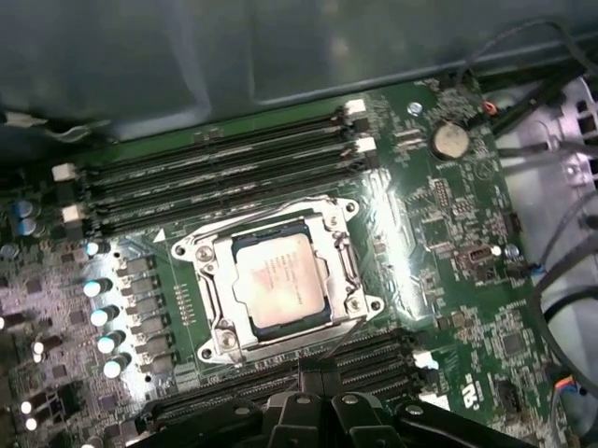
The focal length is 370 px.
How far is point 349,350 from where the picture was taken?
199 mm

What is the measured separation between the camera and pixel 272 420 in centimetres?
10.0

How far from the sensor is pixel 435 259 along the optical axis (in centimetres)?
21.0

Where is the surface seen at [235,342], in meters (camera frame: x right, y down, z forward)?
(-0.031, 0.059, 0.190)

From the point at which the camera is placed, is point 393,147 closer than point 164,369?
No

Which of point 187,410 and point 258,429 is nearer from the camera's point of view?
point 258,429

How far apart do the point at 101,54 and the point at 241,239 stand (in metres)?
0.103

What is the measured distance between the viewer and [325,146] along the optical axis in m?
0.203

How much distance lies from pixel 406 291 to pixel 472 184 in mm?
74

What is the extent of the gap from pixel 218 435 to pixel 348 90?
0.178 meters

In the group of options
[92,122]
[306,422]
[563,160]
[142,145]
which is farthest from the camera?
[563,160]

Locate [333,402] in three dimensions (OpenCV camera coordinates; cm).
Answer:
(1.1, 5.2, 11.0)

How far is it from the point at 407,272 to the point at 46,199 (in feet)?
0.644

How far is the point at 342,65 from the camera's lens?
177 millimetres

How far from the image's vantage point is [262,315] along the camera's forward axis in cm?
19.0

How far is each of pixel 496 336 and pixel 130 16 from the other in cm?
23.2

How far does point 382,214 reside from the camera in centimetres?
20.8

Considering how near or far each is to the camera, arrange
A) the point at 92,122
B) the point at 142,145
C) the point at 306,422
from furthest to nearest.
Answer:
1. the point at 142,145
2. the point at 92,122
3. the point at 306,422

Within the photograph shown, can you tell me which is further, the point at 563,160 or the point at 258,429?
the point at 563,160

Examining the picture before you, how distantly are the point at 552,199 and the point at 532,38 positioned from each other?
0.099 m

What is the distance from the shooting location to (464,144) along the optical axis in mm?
209

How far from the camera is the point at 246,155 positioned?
0.652 ft

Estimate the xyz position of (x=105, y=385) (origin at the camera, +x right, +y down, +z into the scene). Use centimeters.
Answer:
(-9.8, 8.1, 18.8)
